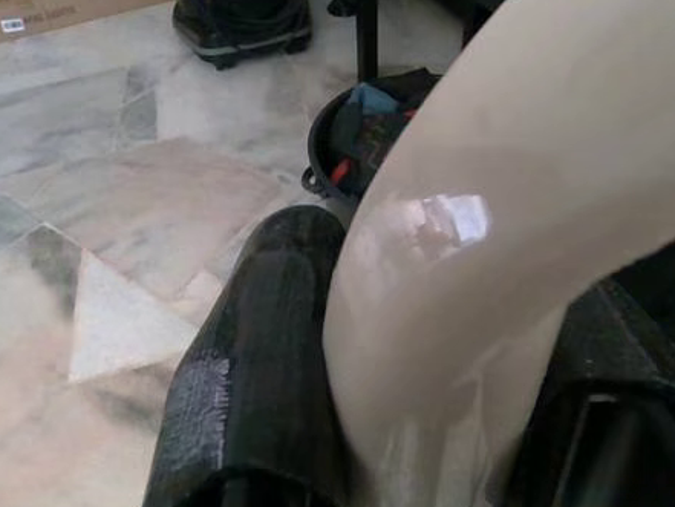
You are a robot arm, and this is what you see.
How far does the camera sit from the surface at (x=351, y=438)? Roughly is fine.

7 cm

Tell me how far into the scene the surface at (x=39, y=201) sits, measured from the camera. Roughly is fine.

114 cm

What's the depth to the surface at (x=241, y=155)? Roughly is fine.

119 cm

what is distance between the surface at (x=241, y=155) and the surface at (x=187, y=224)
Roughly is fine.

19 cm

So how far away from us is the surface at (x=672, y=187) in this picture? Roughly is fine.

7 cm

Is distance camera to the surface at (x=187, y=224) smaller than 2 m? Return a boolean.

true

